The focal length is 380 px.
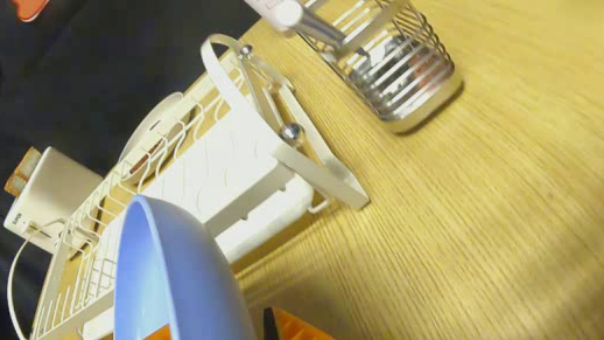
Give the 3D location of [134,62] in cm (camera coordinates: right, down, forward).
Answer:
(-36.5, -27.5, 75.9)

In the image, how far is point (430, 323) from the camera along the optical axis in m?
0.20

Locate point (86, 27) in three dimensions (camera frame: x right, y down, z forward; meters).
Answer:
(-0.450, -0.354, 0.672)

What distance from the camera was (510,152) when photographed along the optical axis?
0.23m

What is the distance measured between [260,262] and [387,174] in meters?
0.14

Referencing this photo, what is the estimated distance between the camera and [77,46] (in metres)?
0.69

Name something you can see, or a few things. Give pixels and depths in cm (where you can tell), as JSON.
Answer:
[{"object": "plate", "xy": [185, 328], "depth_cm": 9.4}, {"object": "dish rack", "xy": [174, 187]}, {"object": "basket", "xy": [401, 51], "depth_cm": 25.8}, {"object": "table", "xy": [522, 187], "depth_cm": 20.7}]

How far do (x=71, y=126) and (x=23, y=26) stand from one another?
0.32 m

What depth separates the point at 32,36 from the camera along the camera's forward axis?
644 mm

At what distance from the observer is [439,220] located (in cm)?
23.8

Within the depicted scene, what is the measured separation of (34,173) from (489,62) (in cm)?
69.8

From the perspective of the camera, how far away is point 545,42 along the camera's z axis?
0.799ft

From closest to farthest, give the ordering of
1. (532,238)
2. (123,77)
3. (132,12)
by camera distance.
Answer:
(532,238)
(132,12)
(123,77)

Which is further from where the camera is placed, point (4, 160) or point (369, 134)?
point (4, 160)

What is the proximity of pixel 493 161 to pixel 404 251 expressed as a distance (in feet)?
0.29

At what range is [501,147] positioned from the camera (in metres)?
0.23

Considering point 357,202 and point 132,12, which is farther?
point 132,12

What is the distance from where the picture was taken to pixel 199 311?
0.10 m
